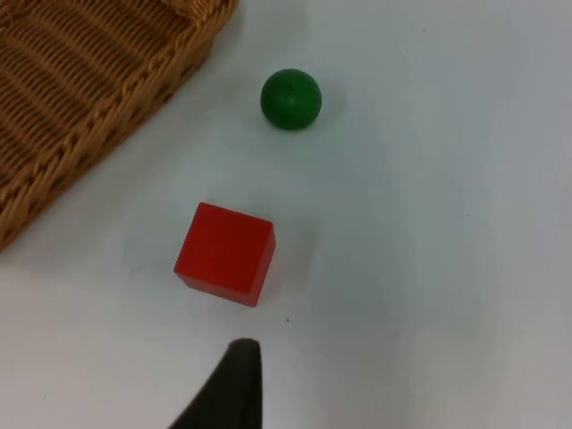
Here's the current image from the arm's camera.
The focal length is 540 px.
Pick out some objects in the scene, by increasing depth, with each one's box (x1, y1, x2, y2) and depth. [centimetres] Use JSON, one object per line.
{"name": "red cube", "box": [174, 203, 275, 307], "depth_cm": 33.6}
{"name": "green ball", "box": [260, 69, 322, 130], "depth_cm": 38.4}
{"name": "brown wicker basket", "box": [0, 0, 238, 249], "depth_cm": 41.5}

